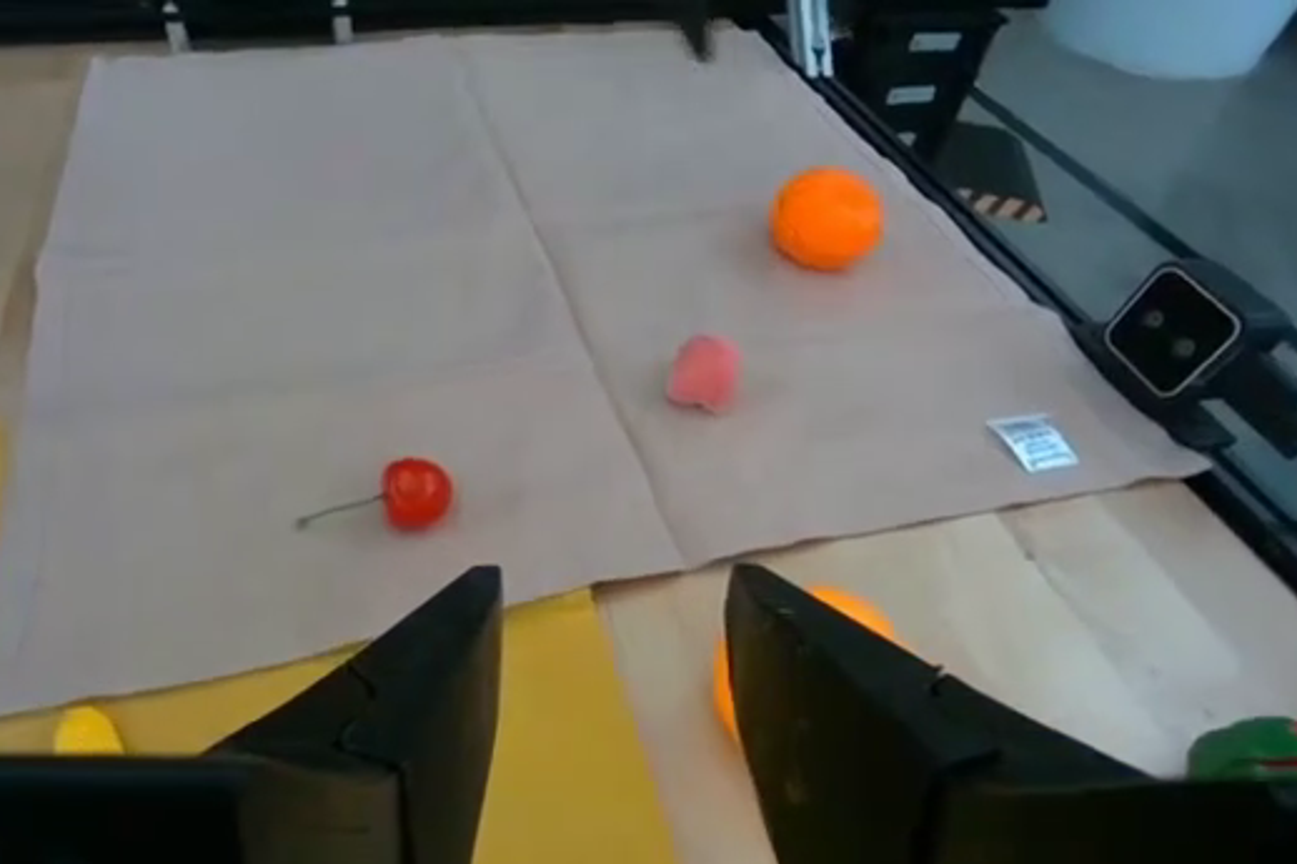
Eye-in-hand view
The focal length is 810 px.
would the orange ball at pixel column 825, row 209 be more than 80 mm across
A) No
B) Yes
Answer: A
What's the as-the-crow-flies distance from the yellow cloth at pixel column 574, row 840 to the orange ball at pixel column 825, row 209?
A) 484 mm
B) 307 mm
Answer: B
